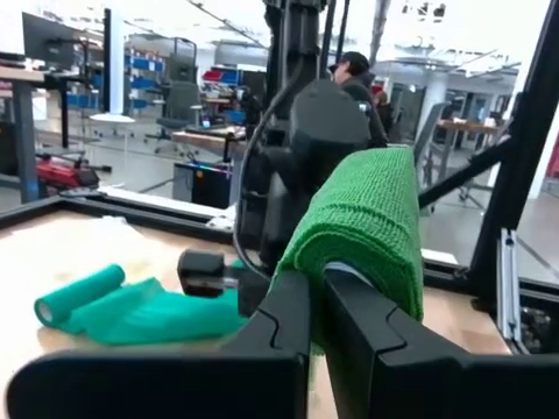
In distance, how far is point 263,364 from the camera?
0.114 feet

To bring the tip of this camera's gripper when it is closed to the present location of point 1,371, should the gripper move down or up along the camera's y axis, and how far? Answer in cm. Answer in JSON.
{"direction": "down", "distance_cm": 11.7}

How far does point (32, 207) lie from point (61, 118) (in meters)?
4.549

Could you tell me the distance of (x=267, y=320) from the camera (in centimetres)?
6.9

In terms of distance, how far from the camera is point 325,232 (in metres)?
0.098

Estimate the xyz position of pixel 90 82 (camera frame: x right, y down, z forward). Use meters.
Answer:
(-2.171, -1.462, 4.298)

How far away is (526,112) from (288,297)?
553mm

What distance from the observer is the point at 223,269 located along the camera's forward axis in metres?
0.299

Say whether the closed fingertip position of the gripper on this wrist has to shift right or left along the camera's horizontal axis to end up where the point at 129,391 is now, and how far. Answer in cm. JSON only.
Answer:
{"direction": "left", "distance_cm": 2.4}

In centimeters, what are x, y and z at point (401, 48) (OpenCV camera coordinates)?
(146.6, -194.3, 455.0)

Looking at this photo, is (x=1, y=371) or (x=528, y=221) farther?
(x=528, y=221)

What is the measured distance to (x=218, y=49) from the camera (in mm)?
4907

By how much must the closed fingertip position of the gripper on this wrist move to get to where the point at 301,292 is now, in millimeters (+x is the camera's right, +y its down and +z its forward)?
(-5, -2, -28)

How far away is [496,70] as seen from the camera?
4482 mm

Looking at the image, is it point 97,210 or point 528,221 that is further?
point 528,221

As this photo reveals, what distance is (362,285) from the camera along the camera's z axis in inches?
3.37

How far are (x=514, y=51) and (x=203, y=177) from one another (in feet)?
13.412

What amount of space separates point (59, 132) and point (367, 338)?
534.6 centimetres

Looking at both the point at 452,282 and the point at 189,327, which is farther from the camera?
the point at 452,282

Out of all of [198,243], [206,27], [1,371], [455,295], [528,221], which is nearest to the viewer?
[1,371]

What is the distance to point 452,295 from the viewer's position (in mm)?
570

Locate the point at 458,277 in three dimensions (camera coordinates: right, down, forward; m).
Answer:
(0.275, 0.105, 0.580)

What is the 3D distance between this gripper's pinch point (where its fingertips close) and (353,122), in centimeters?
21.1

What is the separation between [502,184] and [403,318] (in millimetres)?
547

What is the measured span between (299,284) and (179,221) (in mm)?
616

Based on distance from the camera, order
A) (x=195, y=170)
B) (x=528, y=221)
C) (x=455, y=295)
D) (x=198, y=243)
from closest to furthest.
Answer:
(x=455, y=295) < (x=198, y=243) < (x=195, y=170) < (x=528, y=221)

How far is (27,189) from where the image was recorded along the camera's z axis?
7.181 feet
